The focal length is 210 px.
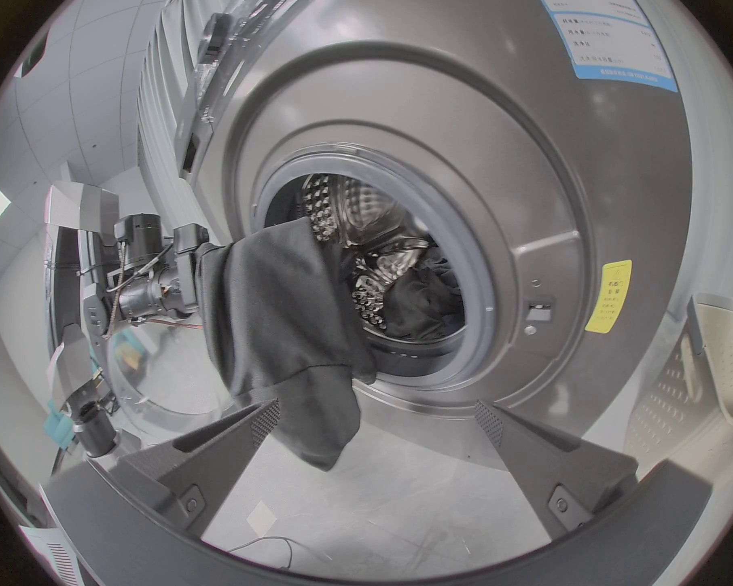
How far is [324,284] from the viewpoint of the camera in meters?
0.20

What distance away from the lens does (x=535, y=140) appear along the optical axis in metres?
0.07

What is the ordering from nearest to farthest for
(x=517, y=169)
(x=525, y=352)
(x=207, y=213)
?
(x=517, y=169)
(x=525, y=352)
(x=207, y=213)

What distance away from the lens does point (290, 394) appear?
0.16 m

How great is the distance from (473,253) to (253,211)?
0.864 feet

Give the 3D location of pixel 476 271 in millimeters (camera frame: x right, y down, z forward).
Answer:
(76, -15, 134)

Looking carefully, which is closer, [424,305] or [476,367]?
[476,367]

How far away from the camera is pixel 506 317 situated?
0.14 metres

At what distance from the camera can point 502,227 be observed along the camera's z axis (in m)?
0.11

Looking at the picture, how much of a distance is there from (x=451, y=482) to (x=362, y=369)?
41.8 centimetres

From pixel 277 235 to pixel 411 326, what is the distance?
271 millimetres

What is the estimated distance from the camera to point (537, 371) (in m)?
0.14

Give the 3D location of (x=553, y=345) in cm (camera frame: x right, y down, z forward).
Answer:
(14.4, 4.0, 12.5)

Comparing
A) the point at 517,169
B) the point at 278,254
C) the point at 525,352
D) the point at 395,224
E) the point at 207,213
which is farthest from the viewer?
the point at 395,224

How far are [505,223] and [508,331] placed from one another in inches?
3.47

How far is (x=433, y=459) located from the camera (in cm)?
41.6

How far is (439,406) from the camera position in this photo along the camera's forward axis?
0.917 ft

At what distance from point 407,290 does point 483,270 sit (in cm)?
25.0

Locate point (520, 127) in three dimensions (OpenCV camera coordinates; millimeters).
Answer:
(75, -82, 71)

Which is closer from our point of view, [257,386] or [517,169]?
[517,169]

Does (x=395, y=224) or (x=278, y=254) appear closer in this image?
(x=278, y=254)

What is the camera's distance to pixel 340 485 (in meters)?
0.43

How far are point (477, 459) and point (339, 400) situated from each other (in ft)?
1.28
